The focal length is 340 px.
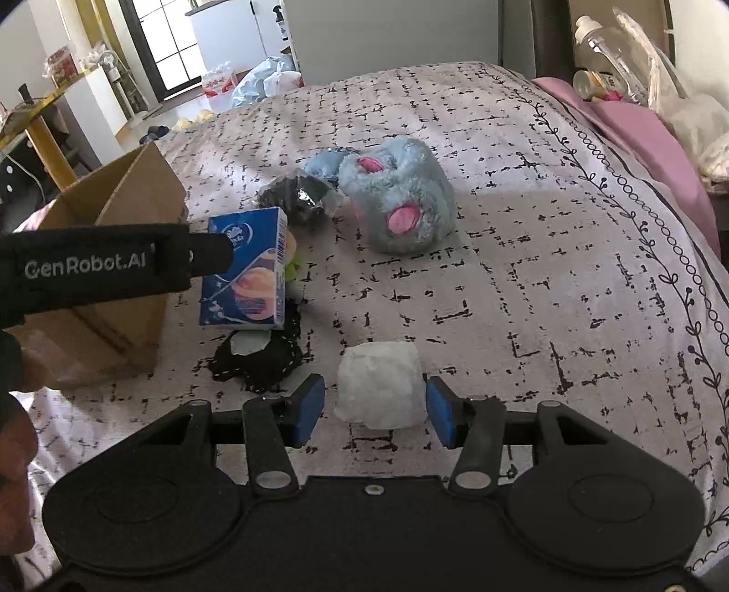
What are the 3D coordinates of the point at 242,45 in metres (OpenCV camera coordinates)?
(-0.995, -1.920, 1.885)

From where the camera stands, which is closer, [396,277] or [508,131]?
[396,277]

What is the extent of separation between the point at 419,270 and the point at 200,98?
2.866 metres

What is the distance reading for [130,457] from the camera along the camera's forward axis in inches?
2.07

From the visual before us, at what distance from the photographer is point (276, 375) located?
18.5 cm

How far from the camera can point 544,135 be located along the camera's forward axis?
12.61 inches

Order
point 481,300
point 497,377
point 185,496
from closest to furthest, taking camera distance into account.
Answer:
point 185,496 → point 497,377 → point 481,300

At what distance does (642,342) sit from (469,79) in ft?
1.498

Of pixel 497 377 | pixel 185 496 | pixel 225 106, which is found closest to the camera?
pixel 185 496

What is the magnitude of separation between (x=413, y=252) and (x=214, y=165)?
32.1cm

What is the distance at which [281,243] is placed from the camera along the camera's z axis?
202 millimetres

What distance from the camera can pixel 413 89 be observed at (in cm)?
42.6

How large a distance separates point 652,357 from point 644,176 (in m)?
0.229

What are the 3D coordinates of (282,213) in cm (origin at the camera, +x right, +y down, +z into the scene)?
(-5.7, -5.4, 20.3)

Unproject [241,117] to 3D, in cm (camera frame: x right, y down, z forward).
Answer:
(-22.2, -30.7, 48.1)

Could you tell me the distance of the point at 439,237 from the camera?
0.718 ft

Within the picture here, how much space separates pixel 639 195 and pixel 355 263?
28.1cm

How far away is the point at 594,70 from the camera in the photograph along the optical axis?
437mm

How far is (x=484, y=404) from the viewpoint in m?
0.089

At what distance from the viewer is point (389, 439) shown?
169mm

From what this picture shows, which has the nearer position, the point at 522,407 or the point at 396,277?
the point at 522,407

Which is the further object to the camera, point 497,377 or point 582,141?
point 582,141

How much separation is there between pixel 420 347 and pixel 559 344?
0.286 feet
